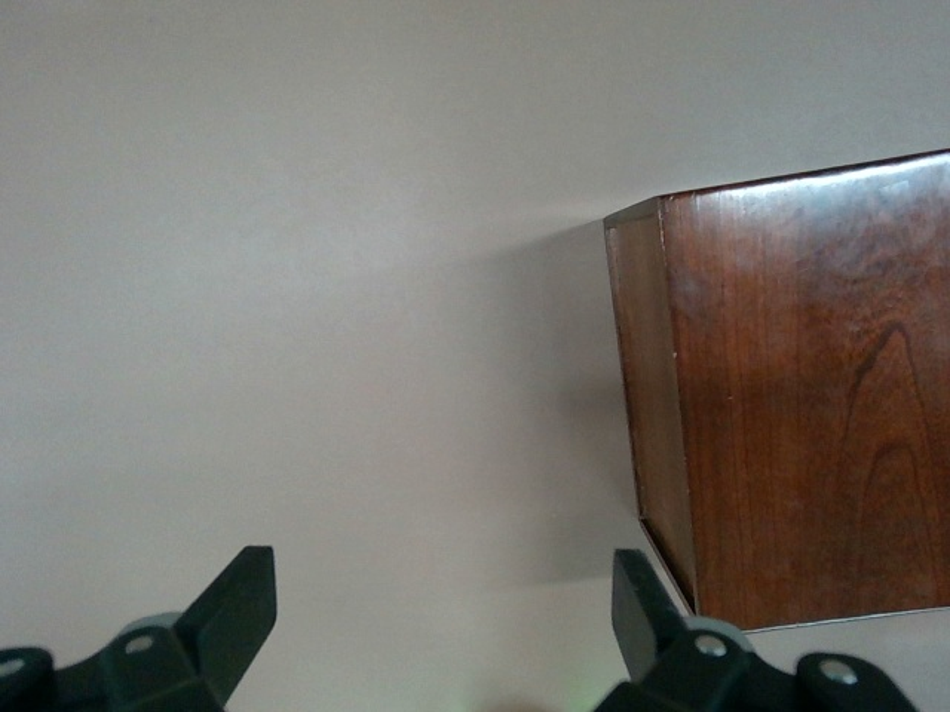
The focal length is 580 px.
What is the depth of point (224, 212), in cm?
61.4
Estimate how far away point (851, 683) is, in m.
0.09
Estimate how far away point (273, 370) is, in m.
0.64
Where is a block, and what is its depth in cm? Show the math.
Pixel: (783, 303)
Edge pixels: (775, 178), (828, 617)
Apparent size = sqrt((828 - 775)^2 + (617 - 178)^2) = 442 px
Actual size ≈ 33.6 cm
Depth = focal length * actual size / apparent size = 580 * 33.6 / 442 = 44.1 cm
